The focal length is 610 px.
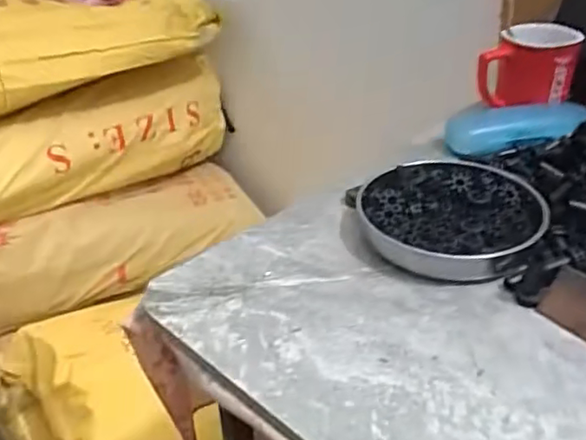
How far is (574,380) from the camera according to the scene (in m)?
0.36

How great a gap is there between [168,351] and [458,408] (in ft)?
0.66

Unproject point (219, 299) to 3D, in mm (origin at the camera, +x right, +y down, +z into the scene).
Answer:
(-52, 56, 431)

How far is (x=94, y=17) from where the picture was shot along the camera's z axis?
44.09 inches

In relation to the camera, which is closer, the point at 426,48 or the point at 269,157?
the point at 426,48

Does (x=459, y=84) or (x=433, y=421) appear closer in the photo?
(x=433, y=421)

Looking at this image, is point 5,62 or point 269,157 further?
point 269,157

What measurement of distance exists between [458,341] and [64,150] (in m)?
0.87

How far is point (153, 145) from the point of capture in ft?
4.01

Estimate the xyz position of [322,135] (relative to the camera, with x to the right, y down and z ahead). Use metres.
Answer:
(0.069, -0.196, 1.413)

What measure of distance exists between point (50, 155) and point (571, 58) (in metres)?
0.82

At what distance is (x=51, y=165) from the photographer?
105.8cm

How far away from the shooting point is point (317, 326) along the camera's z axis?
0.41m

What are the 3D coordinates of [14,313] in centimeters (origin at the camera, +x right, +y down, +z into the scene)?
(-49.7, 16.6, 109.0)

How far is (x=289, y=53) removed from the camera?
1210mm

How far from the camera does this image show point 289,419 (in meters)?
0.34

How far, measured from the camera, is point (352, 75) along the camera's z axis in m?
1.25

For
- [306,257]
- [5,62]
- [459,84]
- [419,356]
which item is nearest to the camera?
[419,356]

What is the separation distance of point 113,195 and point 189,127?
228mm

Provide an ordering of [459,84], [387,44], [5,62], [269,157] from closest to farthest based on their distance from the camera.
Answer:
[5,62], [387,44], [459,84], [269,157]

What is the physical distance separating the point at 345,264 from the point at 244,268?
0.08m

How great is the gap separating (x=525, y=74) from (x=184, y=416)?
1.566ft

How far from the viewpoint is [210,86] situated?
1290 millimetres
